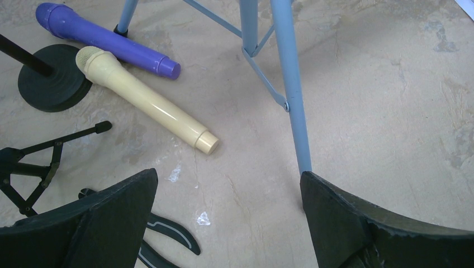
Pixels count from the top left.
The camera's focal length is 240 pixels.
Only counting the approach direction, the purple microphone located at column 106, row 39 is forward of the fingertip plane by 25.6 centimetres.
Only counting the approach direction, the round-base mic holder located at column 53, row 84 is forward of the fingertip plane by 20.9 centimetres.
Only counting the approach direction, the tan microphone located at column 145, row 103 is forward of the fingertip plane by 16.2 centimetres.
